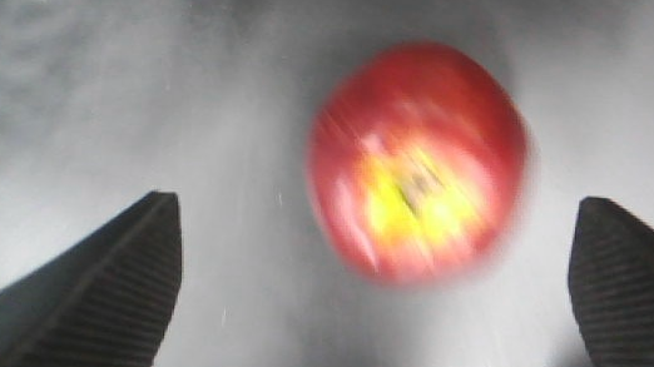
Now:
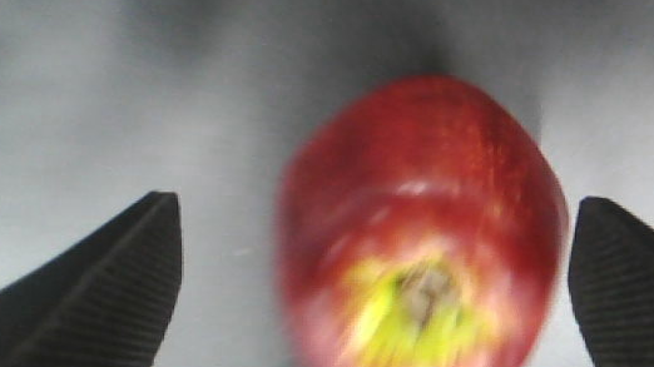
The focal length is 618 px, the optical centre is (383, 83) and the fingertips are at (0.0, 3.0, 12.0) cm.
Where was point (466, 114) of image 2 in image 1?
[443, 60]
